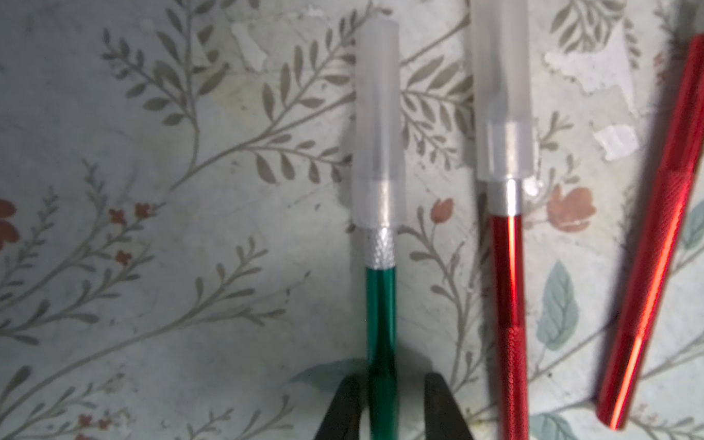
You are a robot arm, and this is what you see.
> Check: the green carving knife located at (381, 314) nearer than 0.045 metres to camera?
no
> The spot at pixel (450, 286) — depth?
approximately 0.090 metres
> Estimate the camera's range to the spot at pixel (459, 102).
approximately 0.078 metres
